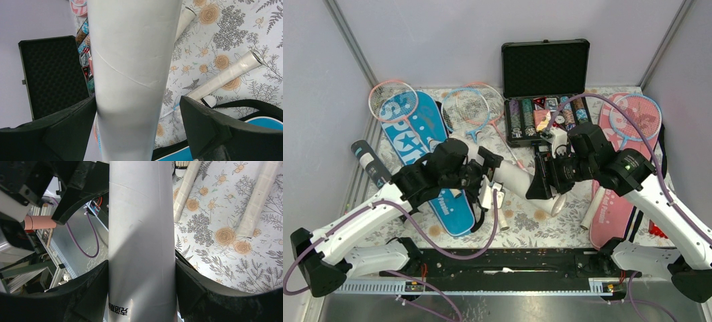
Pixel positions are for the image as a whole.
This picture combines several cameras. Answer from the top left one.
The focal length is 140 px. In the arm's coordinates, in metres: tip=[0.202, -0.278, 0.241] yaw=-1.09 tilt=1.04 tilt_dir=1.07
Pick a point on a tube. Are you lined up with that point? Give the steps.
Tube: pixel (133, 67)
Spot straight below the gripper: (140, 100)
Gap right in the picture ≈ 0.030 m (measured parallel to the ground, though from here the point appears left of the landing spot)
Gap up in the picture ≈ 0.033 m
Picture right, in the arm's axes = (cos(yaw), sin(yaw)) = (cos(-1.09), sin(-1.09)) = (0.462, -0.887)
Picture up, in the arm's axes = (-sin(yaw), cos(yaw)) = (0.887, 0.462)
Move = gap right × picture right + gap up × picture up = 0.030 × (0.462, -0.887) + 0.033 × (0.887, 0.462) = (0.043, -0.011) m
Target = tip + move = (0.202, -0.278) + (0.043, -0.011) = (0.245, -0.289) m
Distance to move = √(0.043² + (-0.011)²) = 0.044 m
Lined up (within 0.02 m)? 0.044 ≥ 0.02, so no
